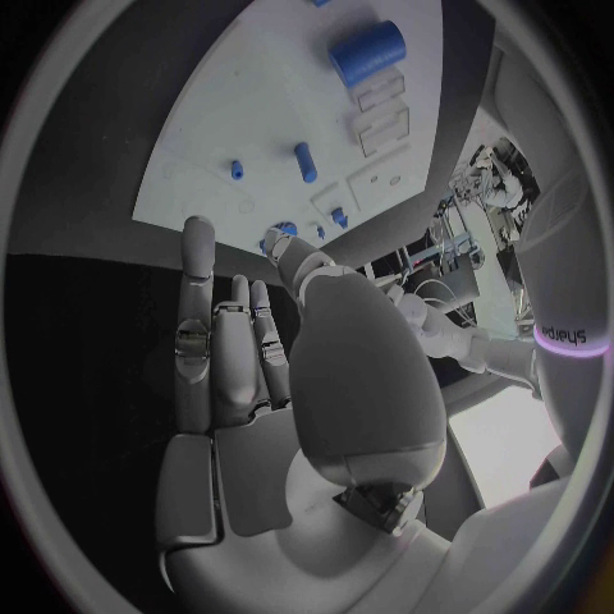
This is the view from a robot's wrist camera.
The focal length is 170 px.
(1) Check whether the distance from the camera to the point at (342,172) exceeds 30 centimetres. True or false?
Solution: false
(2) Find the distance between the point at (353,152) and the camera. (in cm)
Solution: 18.7
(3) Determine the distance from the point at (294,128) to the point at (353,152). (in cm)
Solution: 9.3
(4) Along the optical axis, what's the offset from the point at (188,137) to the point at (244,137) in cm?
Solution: 2.6
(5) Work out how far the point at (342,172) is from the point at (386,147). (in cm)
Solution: 7.1
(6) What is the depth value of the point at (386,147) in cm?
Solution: 18.3
